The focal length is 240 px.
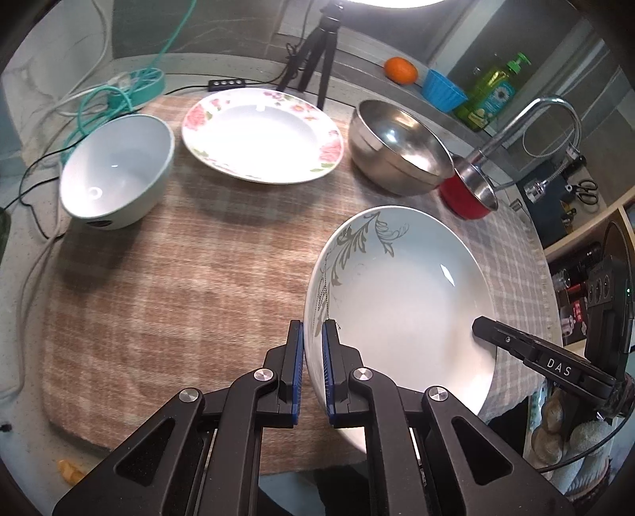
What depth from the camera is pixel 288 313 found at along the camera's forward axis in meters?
0.195

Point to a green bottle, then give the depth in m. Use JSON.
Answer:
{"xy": [489, 93], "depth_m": 0.356}

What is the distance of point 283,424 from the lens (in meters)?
0.066

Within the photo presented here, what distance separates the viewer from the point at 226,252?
0.646 feet

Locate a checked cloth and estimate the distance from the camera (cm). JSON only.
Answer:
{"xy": [167, 285], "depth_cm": 16.9}

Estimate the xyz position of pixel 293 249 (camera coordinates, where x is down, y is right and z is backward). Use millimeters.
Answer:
(-13, -18, -219)

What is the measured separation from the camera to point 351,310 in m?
0.154

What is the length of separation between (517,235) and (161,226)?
0.671m

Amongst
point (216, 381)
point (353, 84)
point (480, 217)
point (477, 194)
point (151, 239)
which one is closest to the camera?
point (216, 381)

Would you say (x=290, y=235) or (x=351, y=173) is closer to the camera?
(x=290, y=235)

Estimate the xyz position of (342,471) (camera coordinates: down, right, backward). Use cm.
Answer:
(17.9, 2.5, -15.3)

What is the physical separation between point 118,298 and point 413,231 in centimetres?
24.4

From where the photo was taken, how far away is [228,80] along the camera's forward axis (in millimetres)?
328

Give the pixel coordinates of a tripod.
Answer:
(317,52)

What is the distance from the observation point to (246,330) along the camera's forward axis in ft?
0.584

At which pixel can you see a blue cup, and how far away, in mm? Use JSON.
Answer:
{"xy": [443, 91], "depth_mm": 375}

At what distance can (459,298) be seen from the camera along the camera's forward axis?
0.618ft

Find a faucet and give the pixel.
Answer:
(512, 126)

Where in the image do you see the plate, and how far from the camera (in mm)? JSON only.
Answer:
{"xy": [401, 301], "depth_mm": 171}

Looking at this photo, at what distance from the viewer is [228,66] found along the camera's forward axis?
33.7cm

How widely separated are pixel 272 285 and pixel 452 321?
6.17 inches

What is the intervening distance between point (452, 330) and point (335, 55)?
53.1 cm

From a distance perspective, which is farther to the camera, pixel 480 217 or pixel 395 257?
pixel 480 217
